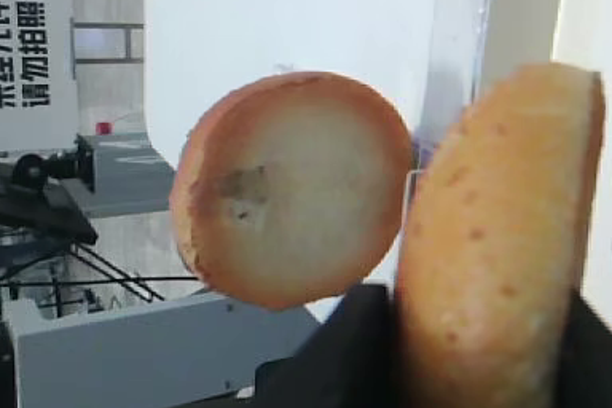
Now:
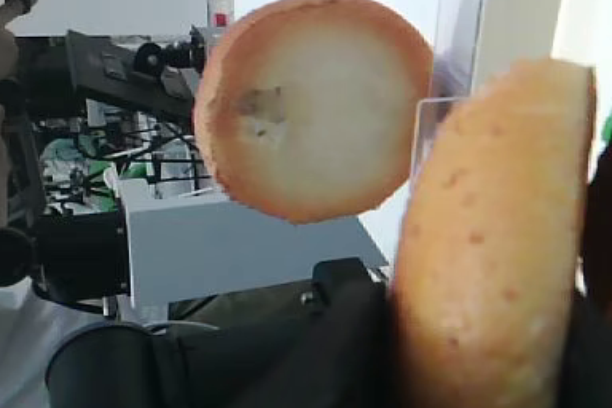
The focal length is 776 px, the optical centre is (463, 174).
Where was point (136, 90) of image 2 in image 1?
[17, 204]
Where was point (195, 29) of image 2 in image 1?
[80, 138]
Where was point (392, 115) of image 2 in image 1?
[370, 191]
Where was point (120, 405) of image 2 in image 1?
out of view
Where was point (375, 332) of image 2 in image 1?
on the gripper
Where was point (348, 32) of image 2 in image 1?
[328, 110]
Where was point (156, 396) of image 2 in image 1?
out of view
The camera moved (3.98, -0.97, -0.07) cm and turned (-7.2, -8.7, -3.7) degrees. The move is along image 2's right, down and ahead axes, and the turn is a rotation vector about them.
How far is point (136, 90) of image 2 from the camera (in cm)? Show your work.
Match in image 1: (17, 204)
Lens distortion: small
Without the rotation = (17, 204) rotated by (7.2, 8.7, 3.7) degrees = (163, 84)
Shift in x = 163 - 136 = 27 px
Pixels from centre = 163 - 463 = -300 px
Depth = (focal length × move right - pixels from centre × move ahead) / shift = (776 × 3.98 - (-300) × (-0.07)) / 27 = (3088.48 - 21) / 27 = 3067.48 / 27 = 113.6 cm
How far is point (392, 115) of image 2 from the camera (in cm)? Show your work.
Match in image 1: (370, 191)
Lens distortion: small
Without the rotation = (370, 191) rotated by (7.2, 8.7, 3.7) degrees = (490, 91)
Shift in x = 490 - 392 = 98 px
Pixels from centre = 490 - 463 = 27 px
Depth = (focal length × move right - pixels from centre × move ahead) / shift = (776 × 3.98 - 27 × (-0.07)) / 98 = (3088.48 - (-1.89)) / 98 = 3090.37 / 98 = 31.5 cm
